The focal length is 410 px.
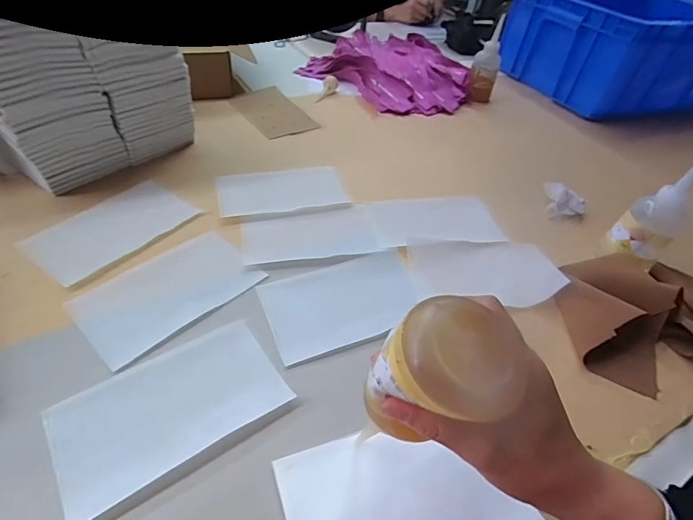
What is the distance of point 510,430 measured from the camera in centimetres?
21.7

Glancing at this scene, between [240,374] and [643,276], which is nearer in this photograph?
[240,374]

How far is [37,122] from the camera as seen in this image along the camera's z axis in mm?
478

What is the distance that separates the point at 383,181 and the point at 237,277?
0.315m

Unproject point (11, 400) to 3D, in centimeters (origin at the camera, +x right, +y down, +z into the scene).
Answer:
(-27.9, 11.7, 34.0)

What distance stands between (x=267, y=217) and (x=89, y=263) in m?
0.210

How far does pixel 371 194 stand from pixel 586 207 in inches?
12.69

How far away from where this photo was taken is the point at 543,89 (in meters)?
1.000

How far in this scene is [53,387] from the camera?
0.351 m

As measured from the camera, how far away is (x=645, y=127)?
108.4 cm

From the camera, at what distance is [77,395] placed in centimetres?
35.0

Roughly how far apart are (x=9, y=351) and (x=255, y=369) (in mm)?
220

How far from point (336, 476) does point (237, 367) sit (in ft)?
0.439

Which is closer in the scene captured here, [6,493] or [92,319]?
[6,493]

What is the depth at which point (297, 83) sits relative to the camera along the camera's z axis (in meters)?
0.879

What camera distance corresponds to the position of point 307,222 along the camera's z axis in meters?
0.543

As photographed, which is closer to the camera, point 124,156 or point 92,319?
point 92,319

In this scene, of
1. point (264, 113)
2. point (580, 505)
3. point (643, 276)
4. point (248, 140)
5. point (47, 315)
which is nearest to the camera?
point (580, 505)

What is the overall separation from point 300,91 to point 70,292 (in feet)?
2.000

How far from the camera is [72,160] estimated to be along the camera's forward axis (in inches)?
20.85

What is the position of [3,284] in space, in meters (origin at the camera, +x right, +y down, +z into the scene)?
(-0.357, 0.026, 0.424)

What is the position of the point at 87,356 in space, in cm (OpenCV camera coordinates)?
(-23.8, 8.8, 37.4)

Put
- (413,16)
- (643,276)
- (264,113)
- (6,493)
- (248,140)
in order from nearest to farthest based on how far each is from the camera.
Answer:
(6,493) < (643,276) < (248,140) < (264,113) < (413,16)
